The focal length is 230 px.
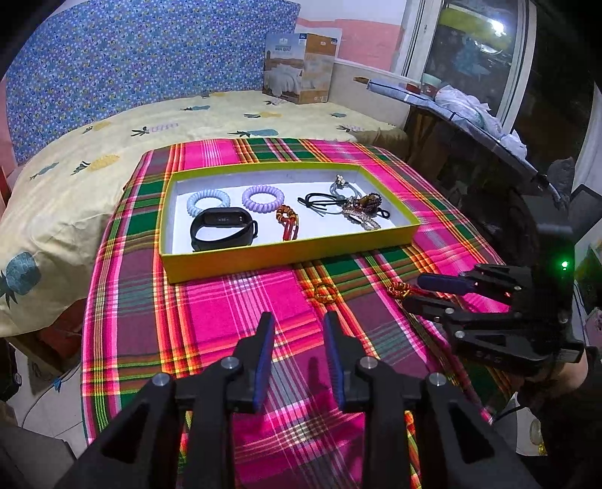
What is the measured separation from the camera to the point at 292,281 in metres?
0.204

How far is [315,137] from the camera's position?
732 mm

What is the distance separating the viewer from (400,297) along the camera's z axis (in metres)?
0.209

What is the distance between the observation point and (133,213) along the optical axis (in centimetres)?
22.8

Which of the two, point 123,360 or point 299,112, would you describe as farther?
point 299,112

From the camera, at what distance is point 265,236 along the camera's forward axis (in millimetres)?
235

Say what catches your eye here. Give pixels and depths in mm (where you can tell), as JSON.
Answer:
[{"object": "small gold ring", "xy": [326, 293]}, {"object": "red-gold knot", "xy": [288, 221], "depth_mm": 249}, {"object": "pineapple-print sheet", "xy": [94, 158]}, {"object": "red knot charm", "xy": [400, 289], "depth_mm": 212}, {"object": "yellow-green tray", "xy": [286, 252], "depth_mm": 199}, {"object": "black wristband", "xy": [224, 230], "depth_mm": 231}]

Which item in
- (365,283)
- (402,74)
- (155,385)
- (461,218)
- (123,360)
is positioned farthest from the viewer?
(402,74)

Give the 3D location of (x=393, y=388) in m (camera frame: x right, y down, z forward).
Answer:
(0.031, 0.043, 0.063)

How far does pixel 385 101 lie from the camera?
3.690ft

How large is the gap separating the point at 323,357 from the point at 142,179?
1.129 ft

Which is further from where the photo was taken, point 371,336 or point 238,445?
point 371,336

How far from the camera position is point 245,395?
0.065 metres

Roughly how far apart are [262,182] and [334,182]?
0.112 m

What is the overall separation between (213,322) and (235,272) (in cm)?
5.0

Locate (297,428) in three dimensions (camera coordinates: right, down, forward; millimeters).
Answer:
(0, 109, 119)

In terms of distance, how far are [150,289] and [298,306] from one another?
5.09 inches

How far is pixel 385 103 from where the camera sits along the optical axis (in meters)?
1.134
